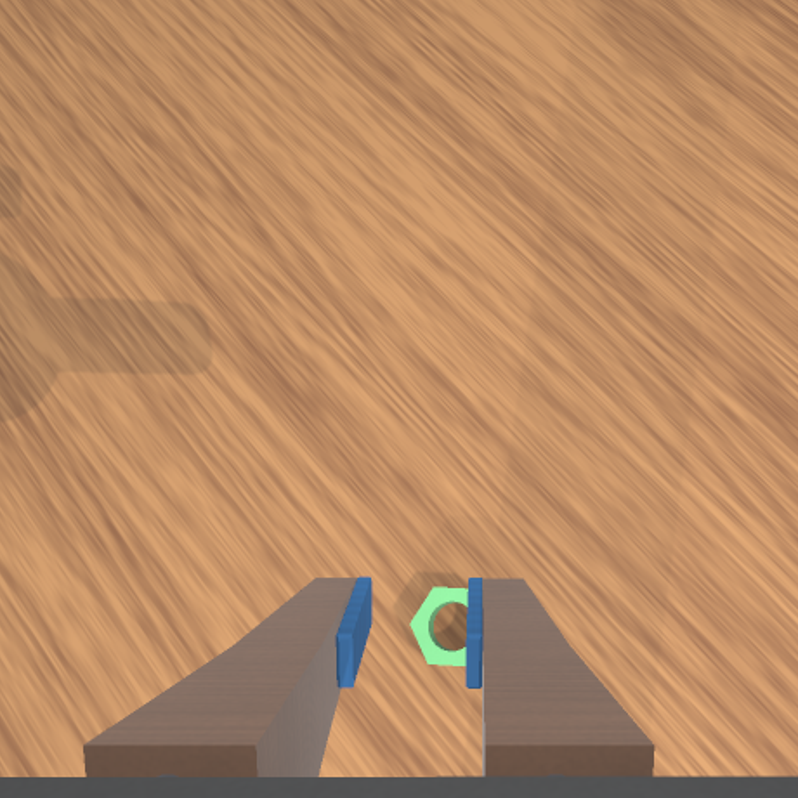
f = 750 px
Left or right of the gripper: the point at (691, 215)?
Right.

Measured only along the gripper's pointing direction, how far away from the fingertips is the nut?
About 243 mm.

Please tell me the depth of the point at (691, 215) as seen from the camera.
About 481 mm.

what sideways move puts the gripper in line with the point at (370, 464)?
Left: 55 mm.

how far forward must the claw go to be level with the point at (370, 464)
About 306 mm.

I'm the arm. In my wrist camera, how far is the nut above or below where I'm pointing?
Down: 133 mm.

